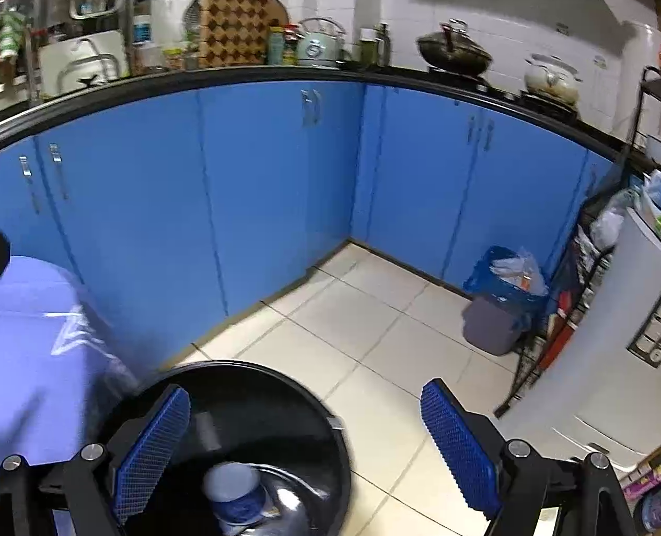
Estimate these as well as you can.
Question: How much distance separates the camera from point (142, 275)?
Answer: 66.3 cm

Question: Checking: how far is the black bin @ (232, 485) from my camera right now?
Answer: 32.4 cm

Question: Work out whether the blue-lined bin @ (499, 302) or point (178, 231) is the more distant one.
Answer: The blue-lined bin @ (499, 302)

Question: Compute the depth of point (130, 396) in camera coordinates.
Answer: 23.2 cm

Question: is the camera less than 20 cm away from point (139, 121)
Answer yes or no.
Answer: No

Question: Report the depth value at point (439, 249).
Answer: 121.8 cm

